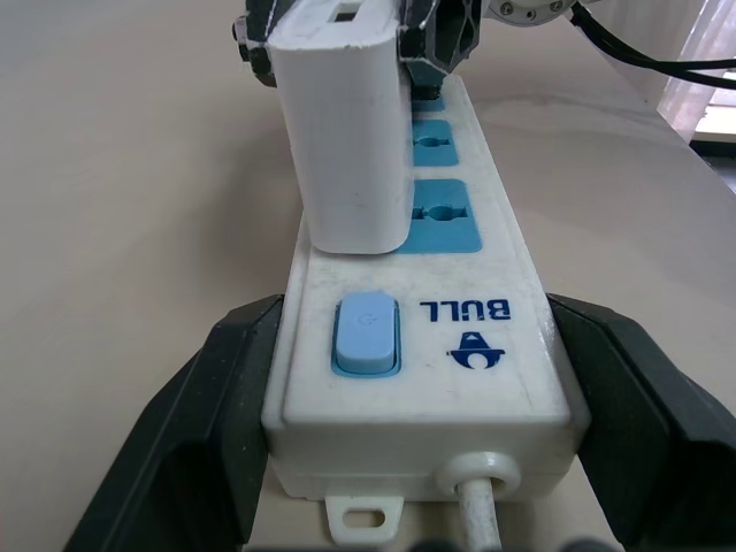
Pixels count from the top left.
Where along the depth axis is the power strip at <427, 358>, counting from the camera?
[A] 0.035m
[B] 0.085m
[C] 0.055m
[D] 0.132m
B
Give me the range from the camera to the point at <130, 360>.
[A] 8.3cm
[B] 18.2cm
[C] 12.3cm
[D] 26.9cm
C
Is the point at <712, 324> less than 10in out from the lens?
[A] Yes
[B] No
A
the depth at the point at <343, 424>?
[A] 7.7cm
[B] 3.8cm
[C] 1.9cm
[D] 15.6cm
A
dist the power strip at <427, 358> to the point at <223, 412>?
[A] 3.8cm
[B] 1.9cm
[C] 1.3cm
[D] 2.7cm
A
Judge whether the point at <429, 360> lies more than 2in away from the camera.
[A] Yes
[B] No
A
